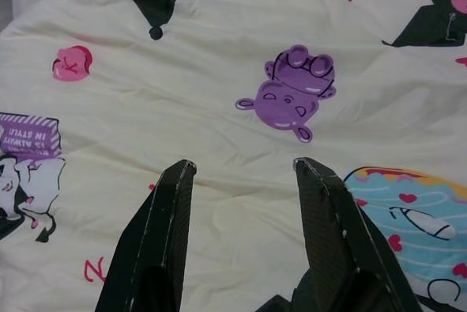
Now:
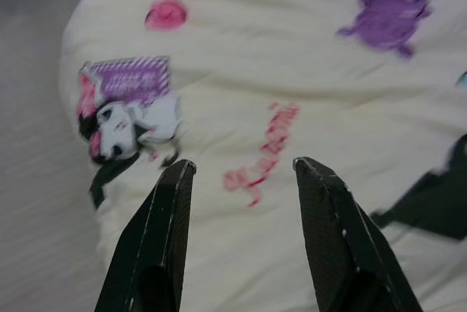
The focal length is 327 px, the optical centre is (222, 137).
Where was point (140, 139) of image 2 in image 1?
[20, 207]
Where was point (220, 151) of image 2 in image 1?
[89, 233]
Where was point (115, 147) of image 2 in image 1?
[1, 209]
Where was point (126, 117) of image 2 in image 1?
[14, 178]
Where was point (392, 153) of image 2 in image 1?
[250, 262]
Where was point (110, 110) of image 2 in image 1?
[3, 166]
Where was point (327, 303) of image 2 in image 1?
on the gripper
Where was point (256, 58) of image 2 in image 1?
[147, 127]
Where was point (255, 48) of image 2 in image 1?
[149, 115]
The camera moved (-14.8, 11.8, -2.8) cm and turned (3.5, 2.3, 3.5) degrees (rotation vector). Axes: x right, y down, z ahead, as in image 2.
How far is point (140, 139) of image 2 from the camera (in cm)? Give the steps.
Same point in image 1: (20, 207)
Lens distortion: small
Without the rotation = (20, 207) rotated by (-3.5, -2.3, -3.5) degrees = (3, 244)
Shift in x = 3 - 140 = -137 px
Pixels from centre = 3 - 222 = -219 px
Depth = (focal length * move right - pixels from centre * move ahead) / shift = (327 * (-14.8) - (-219) * (-2.8)) / (-137) = (-4839.6 - 613.2) / (-137) = -5452.8 / (-137) = 39.8 cm
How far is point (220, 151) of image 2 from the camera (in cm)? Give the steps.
Same point in image 1: (89, 233)
Lens distortion: small
Without the rotation = (89, 233) rotated by (-3.5, -2.3, -3.5) degrees = (77, 266)
Shift in x = 77 - 220 = -143 px
Pixels from centre = 77 - 222 = -145 px
Depth = (focal length * move right - pixels from centre * move ahead) / shift = (327 * (-14.8) - (-145) * (-2.8)) / (-143) = (-4839.6 - 406) / (-143) = -5245.6 / (-143) = 36.7 cm
